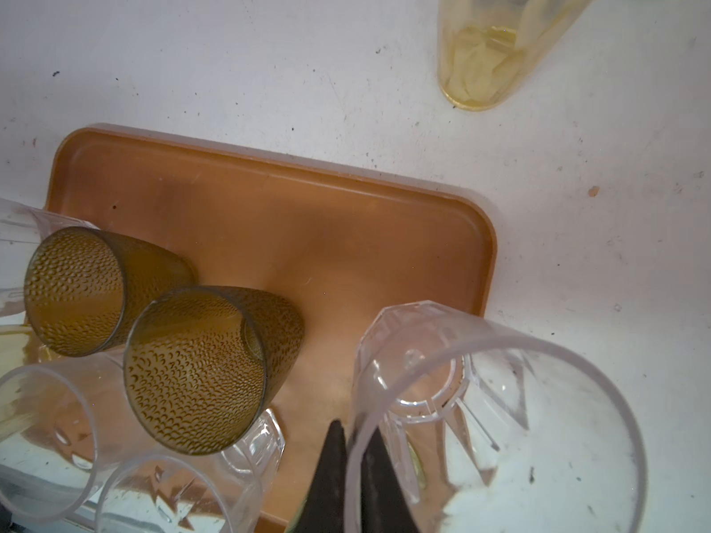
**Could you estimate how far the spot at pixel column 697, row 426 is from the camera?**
202 millimetres

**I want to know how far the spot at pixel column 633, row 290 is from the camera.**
208 millimetres

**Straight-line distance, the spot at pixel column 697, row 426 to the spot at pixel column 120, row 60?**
523 millimetres

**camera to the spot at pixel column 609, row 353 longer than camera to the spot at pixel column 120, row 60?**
no

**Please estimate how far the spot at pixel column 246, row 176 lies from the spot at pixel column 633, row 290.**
294 millimetres

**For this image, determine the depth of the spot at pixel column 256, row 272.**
243 millimetres

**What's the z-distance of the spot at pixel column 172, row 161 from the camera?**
254 millimetres

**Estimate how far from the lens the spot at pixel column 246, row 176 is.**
245 millimetres

